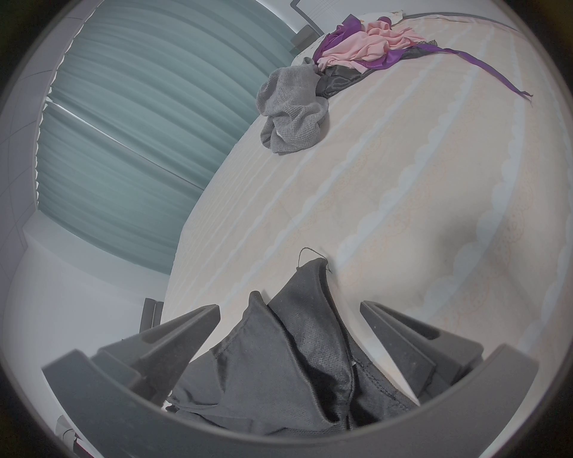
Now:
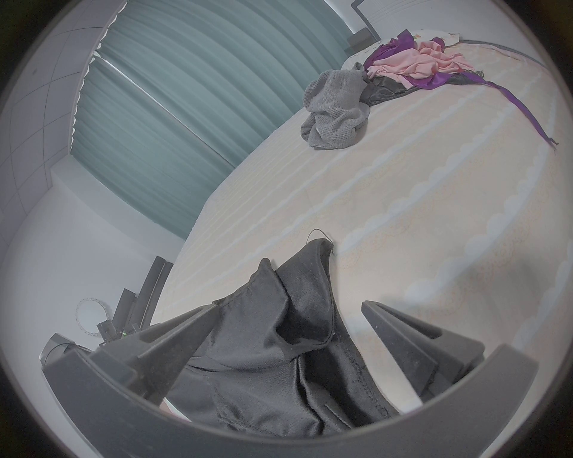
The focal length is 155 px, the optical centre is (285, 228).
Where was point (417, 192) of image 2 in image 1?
[406, 179]
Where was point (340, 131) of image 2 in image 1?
[303, 129]
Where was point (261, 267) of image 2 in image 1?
[252, 303]
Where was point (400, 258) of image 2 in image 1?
[410, 261]
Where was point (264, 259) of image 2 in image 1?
[254, 293]
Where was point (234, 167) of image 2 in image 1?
[203, 190]
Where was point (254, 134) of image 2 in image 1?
[215, 152]
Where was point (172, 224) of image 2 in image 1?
[153, 261]
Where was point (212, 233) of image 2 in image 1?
[194, 265]
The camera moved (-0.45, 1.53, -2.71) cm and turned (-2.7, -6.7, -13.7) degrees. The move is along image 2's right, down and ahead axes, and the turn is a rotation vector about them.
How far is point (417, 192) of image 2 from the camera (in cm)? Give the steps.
Same point in image 1: (406, 179)
Lens distortion: too large to triangulate
Depth by eye ≈ 12.3 cm
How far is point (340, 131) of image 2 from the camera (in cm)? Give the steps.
Same point in image 1: (303, 129)
Lens distortion: too large to triangulate
Depth by eye ≈ 22.7 cm
